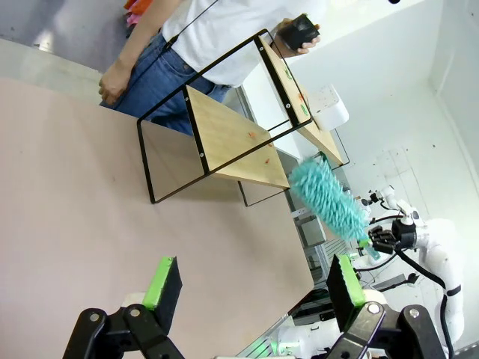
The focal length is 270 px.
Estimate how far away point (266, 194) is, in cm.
106.0
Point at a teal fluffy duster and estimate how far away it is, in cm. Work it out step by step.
Position in the image: (313, 181)
Edges: (315, 213), (343, 192)
Apparent size = sqrt((343 - 315)**2 + (213 - 192)**2) = 35 px
Real size ~ 9.2 cm
Depth = focal length * real size / apparent size = 270 * 9.2 / 35 = 71.0 cm
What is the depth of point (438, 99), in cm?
301.4
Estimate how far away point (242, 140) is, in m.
0.645
